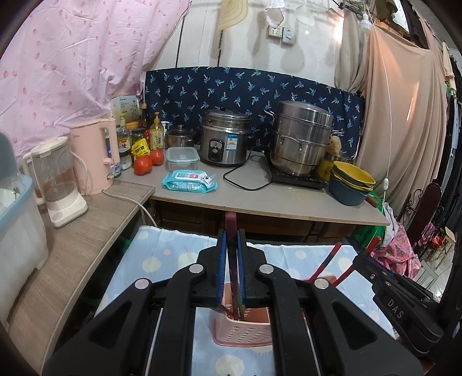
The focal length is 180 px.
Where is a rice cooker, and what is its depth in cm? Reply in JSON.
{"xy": [225, 128], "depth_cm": 77.0}
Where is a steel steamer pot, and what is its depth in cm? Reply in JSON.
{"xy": [302, 130], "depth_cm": 66.8}
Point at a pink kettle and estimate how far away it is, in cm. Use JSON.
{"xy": [93, 140], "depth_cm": 42.0}
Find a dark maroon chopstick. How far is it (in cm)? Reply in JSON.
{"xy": [337, 245], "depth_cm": 21.3}
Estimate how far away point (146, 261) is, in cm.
35.5
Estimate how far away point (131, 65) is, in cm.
69.1
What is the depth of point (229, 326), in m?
0.175
